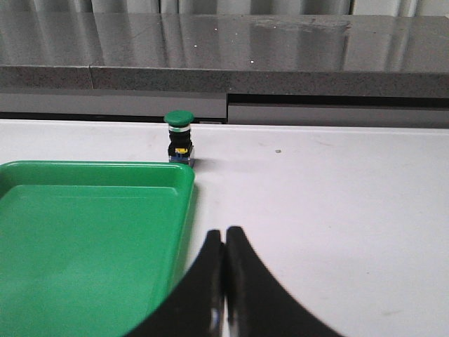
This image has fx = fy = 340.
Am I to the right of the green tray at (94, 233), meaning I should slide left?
yes
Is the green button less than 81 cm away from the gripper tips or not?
yes
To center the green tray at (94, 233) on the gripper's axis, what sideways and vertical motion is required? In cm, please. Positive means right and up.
[-13.9, -13.0]
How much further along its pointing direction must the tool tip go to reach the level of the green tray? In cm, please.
22.0
